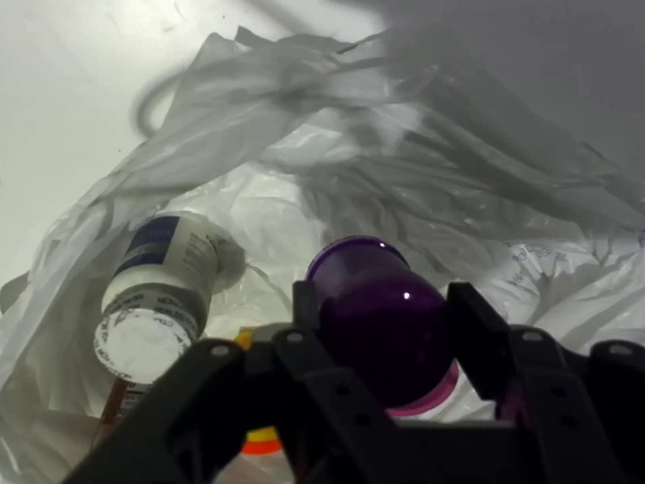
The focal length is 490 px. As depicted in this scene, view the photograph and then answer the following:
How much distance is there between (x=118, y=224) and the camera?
0.652ft

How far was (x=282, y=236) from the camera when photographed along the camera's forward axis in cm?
26.7

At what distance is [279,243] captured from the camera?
269 millimetres

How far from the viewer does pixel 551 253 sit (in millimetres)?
266

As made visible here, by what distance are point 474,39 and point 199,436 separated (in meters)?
0.211

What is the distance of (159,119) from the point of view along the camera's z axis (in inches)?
9.36

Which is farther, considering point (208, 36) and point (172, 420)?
point (208, 36)

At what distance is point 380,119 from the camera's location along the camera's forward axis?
0.663 feet

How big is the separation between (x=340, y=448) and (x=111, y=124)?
20.9cm

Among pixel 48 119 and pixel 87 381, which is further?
pixel 87 381

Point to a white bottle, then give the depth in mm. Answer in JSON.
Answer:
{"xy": [157, 295], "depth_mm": 198}

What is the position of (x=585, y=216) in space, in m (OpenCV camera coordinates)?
(0.115, -0.011, 0.224)

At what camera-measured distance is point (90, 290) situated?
0.262m

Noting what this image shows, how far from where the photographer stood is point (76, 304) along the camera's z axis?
0.846 ft

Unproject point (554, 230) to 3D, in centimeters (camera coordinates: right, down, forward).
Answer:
(11.4, -0.5, 25.0)

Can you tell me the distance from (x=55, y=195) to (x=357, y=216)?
15.9 cm

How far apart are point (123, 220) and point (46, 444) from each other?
12.2cm
